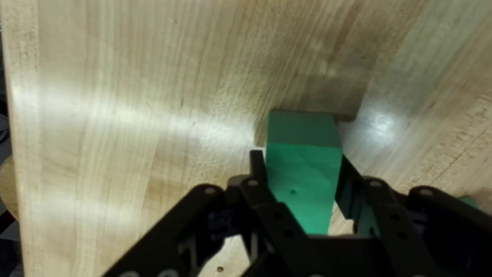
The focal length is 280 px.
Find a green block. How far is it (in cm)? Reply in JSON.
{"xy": [301, 174], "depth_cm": 14.2}
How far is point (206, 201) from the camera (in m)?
0.109
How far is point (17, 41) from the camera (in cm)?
16.7
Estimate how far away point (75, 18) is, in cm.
15.7
